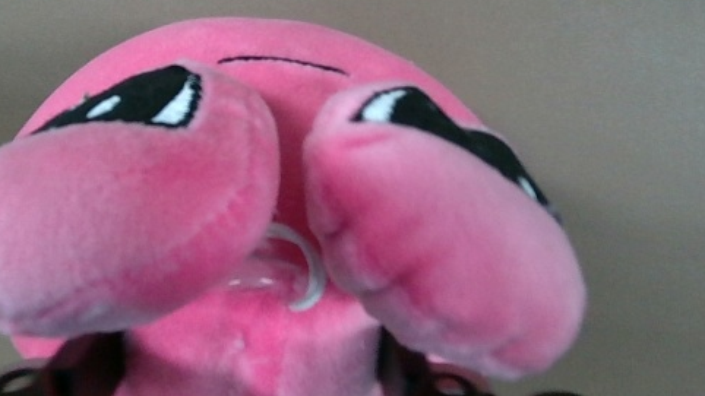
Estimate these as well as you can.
Query: How far back from the lens is the toy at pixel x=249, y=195, in mm? Number only.
Result: 111
Query: by how far is the toy above or below the gripper axis in the wrist cam image
Measure in mm. Number only. Count down as positive.
Result: -51
